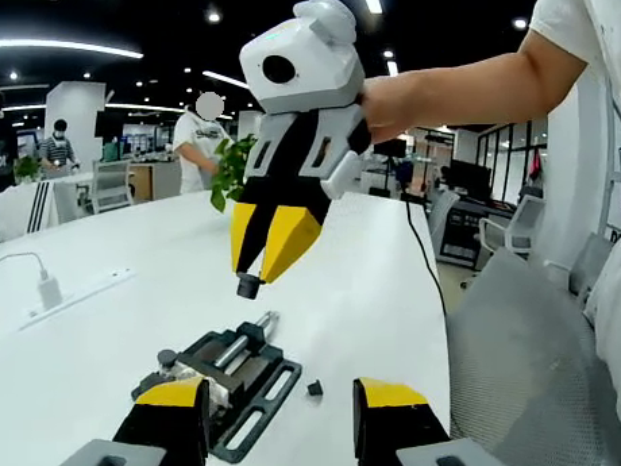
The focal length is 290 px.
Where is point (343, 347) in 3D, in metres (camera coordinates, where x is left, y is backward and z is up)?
(-0.048, -0.369, -0.156)

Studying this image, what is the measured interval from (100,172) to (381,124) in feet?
10.971

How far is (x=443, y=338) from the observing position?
40.4 cm

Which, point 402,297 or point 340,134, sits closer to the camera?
point 340,134

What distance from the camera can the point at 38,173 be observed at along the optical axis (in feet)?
7.540

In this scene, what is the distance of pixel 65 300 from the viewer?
35.2cm

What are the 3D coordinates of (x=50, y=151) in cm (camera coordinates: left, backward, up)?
(352.5, -261.3, 126.8)

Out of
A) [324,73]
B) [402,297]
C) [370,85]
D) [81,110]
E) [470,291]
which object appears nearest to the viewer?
[324,73]

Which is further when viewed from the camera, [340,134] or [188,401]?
[340,134]

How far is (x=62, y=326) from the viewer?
11.48 inches

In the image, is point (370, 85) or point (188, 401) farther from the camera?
point (370, 85)

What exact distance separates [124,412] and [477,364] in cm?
42.7

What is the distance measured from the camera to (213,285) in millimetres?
500

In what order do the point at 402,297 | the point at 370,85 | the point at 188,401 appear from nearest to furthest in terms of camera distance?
the point at 188,401
the point at 370,85
the point at 402,297

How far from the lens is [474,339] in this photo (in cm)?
34.8

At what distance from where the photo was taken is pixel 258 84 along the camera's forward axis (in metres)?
0.187

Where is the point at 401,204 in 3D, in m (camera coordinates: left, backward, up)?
(-0.603, -1.817, 0.193)

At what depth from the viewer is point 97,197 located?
2.506 meters

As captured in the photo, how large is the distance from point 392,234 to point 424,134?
19.231 feet

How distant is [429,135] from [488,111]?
652.2cm

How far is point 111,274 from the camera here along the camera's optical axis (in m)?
0.474

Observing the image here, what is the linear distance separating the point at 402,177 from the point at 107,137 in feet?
15.933

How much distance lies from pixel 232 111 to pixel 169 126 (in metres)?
1.512
